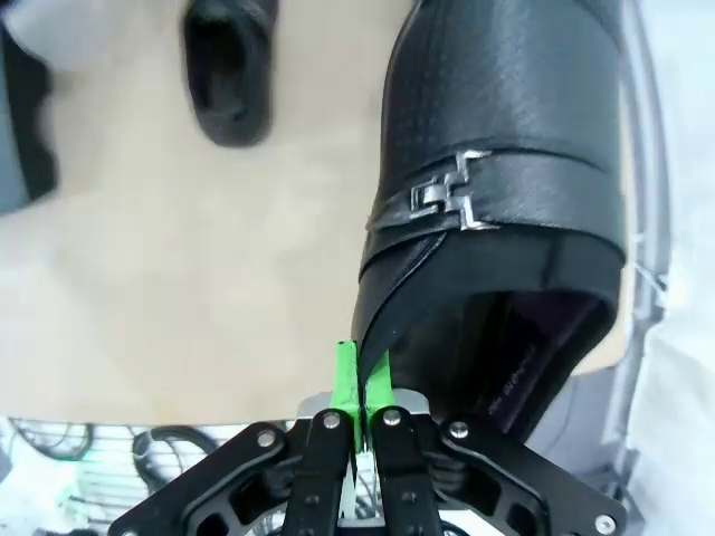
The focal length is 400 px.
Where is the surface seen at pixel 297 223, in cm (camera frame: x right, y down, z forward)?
(-6.1, -5.5, 40.3)

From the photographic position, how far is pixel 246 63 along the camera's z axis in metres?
0.29

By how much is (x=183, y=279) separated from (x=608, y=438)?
1987 mm

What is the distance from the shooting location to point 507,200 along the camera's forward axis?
8.6 cm

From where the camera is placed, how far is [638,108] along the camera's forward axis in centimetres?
126.4

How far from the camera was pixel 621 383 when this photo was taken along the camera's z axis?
1523 mm

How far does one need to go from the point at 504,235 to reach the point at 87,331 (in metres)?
0.49

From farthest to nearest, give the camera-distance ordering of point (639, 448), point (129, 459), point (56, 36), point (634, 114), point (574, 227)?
1. point (639, 448)
2. point (634, 114)
3. point (129, 459)
4. point (56, 36)
5. point (574, 227)

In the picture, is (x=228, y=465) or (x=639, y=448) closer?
(x=228, y=465)

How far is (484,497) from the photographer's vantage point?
87mm

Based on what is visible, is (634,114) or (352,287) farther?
(634,114)

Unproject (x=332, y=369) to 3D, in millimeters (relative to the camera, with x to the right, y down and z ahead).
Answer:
(-29, 100, 440)

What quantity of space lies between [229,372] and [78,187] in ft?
0.91

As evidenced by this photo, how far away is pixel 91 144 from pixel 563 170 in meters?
0.46

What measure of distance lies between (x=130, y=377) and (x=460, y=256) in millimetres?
471

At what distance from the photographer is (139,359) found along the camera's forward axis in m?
0.42

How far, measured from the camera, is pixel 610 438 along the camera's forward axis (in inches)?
62.76

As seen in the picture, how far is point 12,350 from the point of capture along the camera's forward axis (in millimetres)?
412

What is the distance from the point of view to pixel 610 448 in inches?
63.34

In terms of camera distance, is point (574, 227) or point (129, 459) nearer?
point (574, 227)

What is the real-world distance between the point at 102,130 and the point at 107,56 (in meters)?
0.09

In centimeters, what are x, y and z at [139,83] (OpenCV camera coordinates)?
(-23.7, -21.1, 35.6)

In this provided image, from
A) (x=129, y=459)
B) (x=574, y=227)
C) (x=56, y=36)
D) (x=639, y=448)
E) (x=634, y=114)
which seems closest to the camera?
(x=574, y=227)
